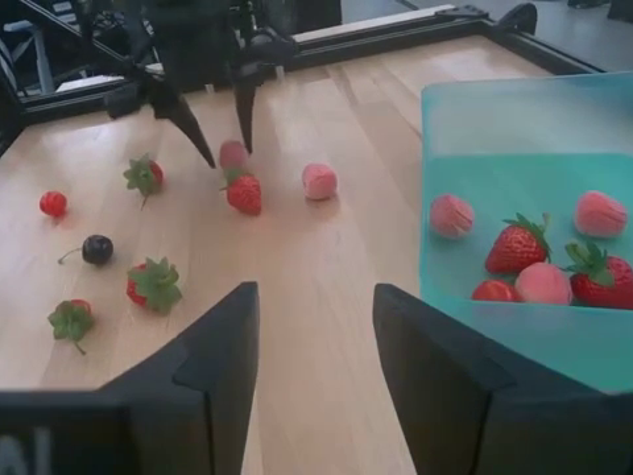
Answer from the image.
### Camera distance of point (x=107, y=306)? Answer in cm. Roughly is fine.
Approximately 31 centimetres.

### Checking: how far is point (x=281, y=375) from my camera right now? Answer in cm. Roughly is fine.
Approximately 25 centimetres.

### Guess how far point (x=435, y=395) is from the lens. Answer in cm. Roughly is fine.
Approximately 8 centimetres.

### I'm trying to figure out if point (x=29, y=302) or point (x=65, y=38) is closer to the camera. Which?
Point (x=29, y=302).

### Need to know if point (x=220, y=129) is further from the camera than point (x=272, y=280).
Yes.

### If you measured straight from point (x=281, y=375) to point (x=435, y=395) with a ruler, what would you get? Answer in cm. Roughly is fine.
Approximately 19 centimetres.

